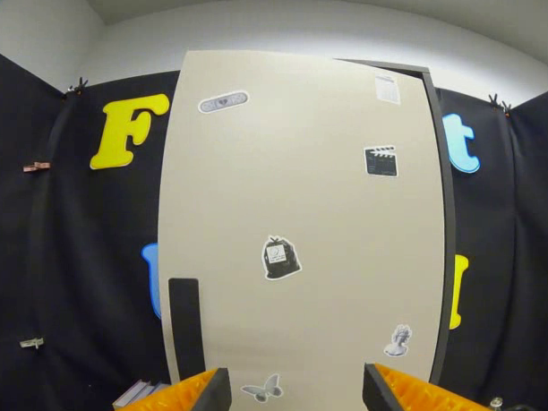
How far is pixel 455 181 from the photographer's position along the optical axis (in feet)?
2.942

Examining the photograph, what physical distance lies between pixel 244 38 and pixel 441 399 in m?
1.340

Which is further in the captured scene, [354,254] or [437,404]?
[354,254]

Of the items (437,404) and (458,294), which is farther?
(458,294)

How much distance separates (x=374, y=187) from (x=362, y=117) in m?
0.106

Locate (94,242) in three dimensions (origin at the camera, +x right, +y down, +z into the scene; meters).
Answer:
(-0.555, 0.107, 0.780)

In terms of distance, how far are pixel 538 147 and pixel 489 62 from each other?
2.238 ft

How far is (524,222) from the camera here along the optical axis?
83.1 centimetres

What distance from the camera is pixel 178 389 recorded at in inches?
4.13

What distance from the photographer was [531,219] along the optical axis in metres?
0.792

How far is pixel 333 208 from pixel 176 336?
23.0 cm

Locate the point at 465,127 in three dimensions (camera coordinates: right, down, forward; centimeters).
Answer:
(72.7, -38.2, 94.0)

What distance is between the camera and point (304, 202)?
31.2 centimetres

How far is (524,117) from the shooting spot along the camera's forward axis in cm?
84.4

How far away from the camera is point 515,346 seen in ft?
2.303

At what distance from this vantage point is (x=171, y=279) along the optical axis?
27.7cm

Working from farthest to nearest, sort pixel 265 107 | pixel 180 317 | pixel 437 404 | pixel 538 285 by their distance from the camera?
1. pixel 538 285
2. pixel 265 107
3. pixel 180 317
4. pixel 437 404

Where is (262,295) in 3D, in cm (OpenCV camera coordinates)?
(-1.2, 10.5, 28.6)

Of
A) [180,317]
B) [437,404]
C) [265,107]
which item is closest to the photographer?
[437,404]

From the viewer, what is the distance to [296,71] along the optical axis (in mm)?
347

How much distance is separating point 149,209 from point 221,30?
0.931 meters

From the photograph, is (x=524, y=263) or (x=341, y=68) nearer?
(x=341, y=68)

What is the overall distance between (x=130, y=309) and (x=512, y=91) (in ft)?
6.323
